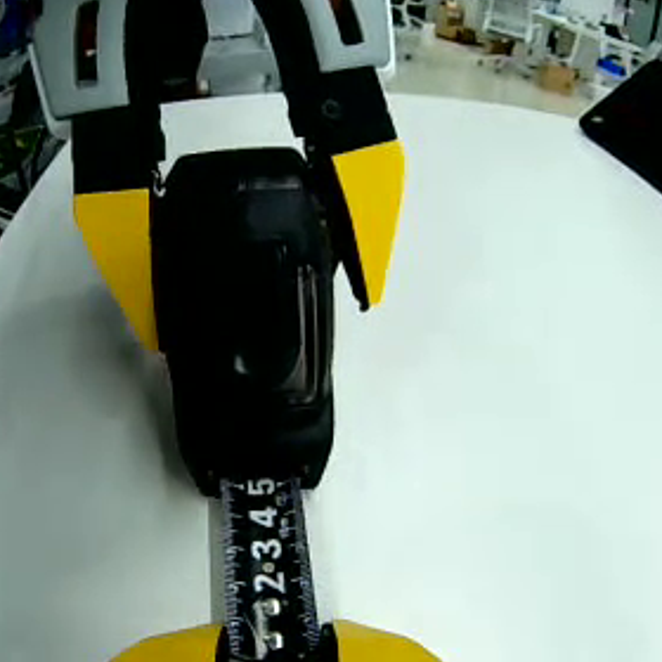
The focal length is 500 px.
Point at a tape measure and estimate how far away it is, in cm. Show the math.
Position in the image: (263, 535)
Edge pixels: (225, 576), (310, 571)
Size in the image = √((310 - 225)² + (576 - 571)²) = 85 px
True size ≈ 2.2 cm
Depth = focal length · true size / size in the image = 500 · 2.2 / 85 = 12.9 cm
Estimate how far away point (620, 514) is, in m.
0.145
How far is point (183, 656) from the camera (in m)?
0.086
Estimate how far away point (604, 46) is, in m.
2.793
